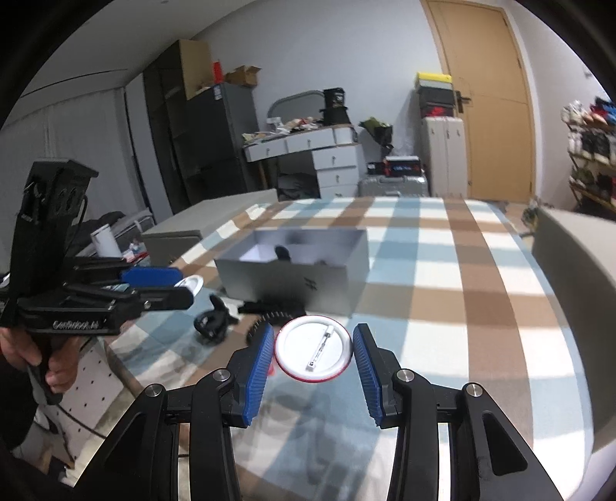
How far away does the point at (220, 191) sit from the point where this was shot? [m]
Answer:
About 2.16 meters.
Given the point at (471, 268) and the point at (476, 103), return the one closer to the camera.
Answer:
The point at (471, 268).
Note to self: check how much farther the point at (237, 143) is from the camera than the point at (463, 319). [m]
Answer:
About 1.65 meters.
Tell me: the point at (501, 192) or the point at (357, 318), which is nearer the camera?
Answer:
The point at (357, 318).
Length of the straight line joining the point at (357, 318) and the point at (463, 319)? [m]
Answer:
About 0.12 meters.
